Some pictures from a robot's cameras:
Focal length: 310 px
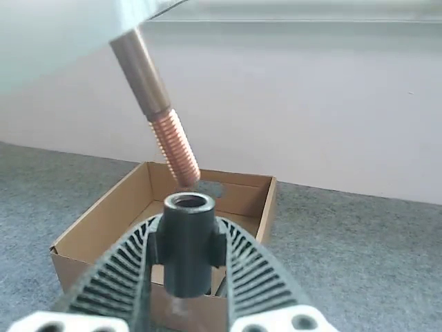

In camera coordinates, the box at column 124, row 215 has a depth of 40.8cm.
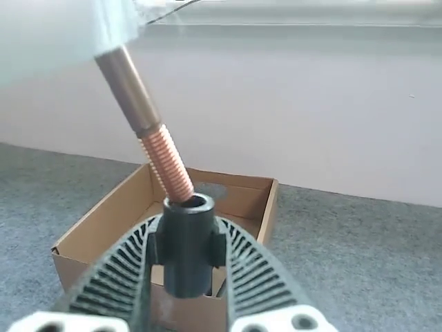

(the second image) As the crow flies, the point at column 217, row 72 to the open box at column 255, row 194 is 19.2cm.
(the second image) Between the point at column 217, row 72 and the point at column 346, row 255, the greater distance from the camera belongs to the point at column 217, row 72.
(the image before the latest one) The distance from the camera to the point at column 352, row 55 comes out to 39.5cm.
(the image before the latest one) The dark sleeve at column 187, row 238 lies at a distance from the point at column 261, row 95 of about 38.2cm.
